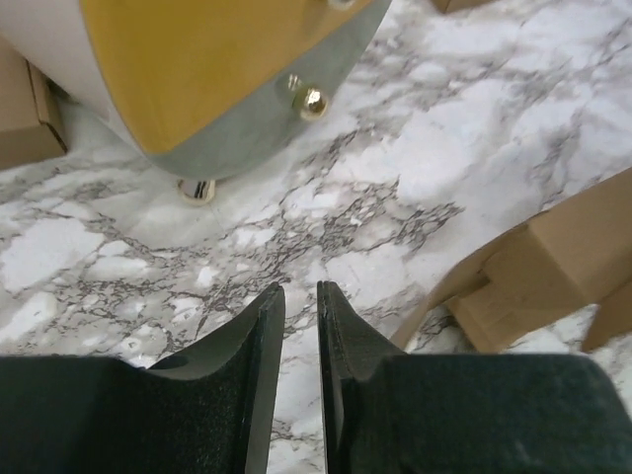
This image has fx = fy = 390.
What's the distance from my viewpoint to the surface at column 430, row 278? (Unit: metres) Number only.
0.278

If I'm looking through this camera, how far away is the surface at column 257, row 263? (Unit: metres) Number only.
0.259

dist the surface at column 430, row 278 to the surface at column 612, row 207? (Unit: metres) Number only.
0.116

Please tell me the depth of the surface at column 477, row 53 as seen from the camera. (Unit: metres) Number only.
0.393

